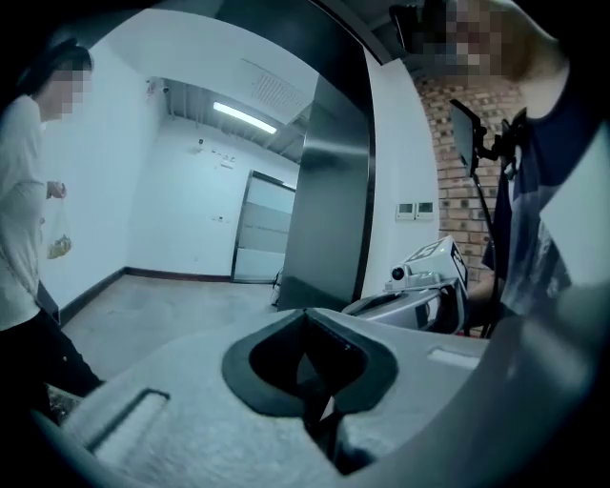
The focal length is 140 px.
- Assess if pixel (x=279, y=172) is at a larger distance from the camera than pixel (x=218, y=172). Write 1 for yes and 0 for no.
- 1
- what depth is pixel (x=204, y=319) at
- Roughly 1.42 metres.
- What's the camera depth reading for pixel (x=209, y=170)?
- Roughly 2.48 metres.
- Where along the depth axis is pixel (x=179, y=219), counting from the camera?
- Roughly 2.22 metres.
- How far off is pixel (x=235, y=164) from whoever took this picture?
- Roughly 2.81 metres.
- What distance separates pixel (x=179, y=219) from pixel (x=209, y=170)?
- Roughly 1.16 metres.
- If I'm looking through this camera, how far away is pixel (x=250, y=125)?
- Roughly 2.46 metres.
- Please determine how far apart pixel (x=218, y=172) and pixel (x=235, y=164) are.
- Roughly 0.43 metres.
